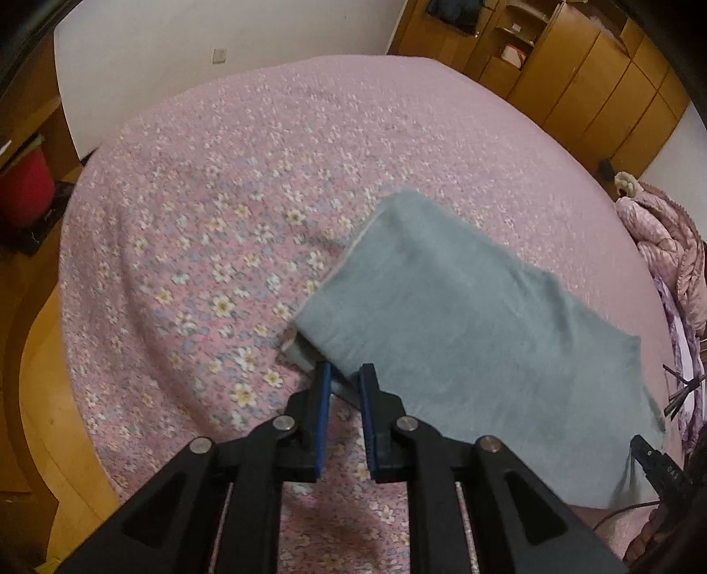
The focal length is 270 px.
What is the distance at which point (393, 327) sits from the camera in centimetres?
14.4

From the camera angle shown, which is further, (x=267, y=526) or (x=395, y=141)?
(x=395, y=141)

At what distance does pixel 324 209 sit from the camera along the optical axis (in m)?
0.171

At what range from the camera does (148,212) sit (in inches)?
5.63

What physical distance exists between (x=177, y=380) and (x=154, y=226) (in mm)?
100

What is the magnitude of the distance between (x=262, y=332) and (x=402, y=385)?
0.078 metres

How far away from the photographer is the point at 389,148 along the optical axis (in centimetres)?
23.1

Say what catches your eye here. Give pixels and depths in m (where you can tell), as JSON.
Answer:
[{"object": "pants", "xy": [464, 331], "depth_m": 0.152}, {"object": "pink quilted jacket", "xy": [659, 234]}]

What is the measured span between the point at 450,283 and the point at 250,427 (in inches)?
5.56

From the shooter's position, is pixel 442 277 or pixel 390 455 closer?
pixel 390 455

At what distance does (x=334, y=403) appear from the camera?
131mm

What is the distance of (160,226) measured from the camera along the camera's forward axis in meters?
0.140

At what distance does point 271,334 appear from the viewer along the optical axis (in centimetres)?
13.6

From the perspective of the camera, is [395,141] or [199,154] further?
[395,141]

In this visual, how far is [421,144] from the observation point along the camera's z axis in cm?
25.6

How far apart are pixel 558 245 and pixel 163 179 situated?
0.408m

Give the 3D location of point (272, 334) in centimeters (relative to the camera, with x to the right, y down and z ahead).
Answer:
(-3.6, 1.7, 13.6)

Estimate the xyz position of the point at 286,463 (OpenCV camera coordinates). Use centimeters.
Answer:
(-1.5, 4.6, 6.6)
